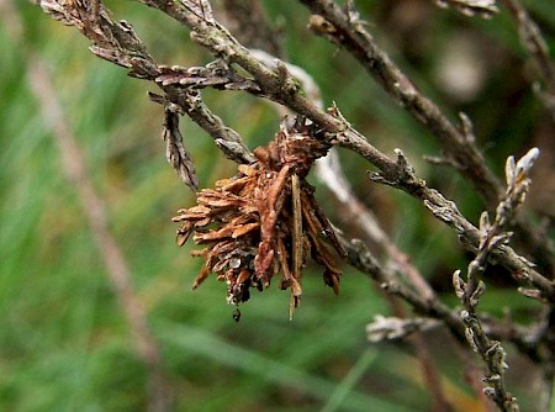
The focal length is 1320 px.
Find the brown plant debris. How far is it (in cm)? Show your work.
Location: (264, 222)
Edge pixels: (227, 299), (313, 128)
Size in pixels = √((313 - 227)² + (299 - 128)²) = 191 px
Real size ≈ 1.8 cm
Distance from the camera = focal length × real size / size in pixels = 1320 × 1.8 / 191 = 12.4 cm
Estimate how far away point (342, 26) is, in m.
0.153
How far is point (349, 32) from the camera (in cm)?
15.4
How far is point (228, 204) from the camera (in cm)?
12.4
